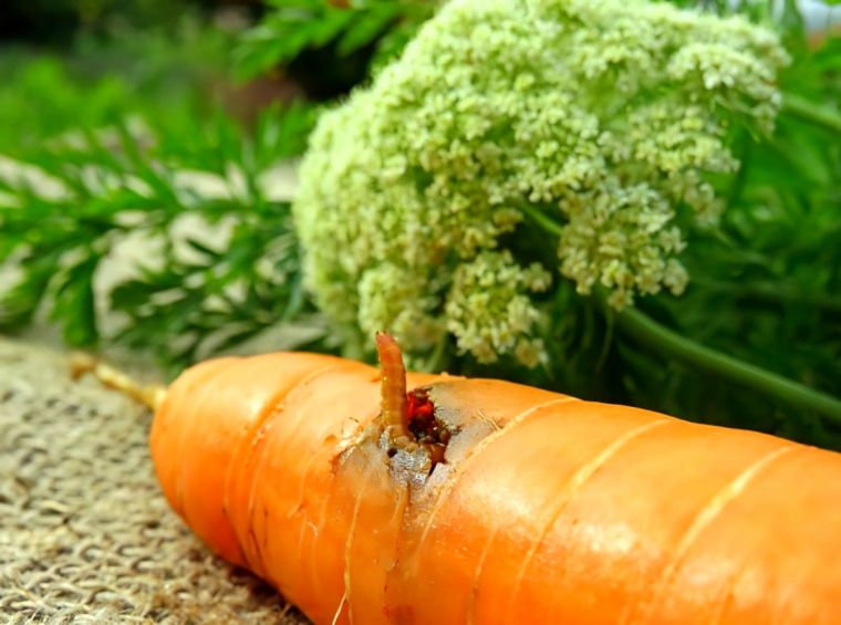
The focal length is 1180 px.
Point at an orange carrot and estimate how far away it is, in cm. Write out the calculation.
Position in the image: (494, 501)
Edges: (156, 451), (837, 551)
Span in pixels = sqrt((837 - 156)^2 + (551 - 451)^2) = 688 px
True span: about 9.5 cm
Depth = focal length * true span / span in pixels = 1180 * 9.5 / 688 = 16.3 cm
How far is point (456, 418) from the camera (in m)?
0.173
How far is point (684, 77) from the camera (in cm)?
19.9
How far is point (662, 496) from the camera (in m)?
0.151
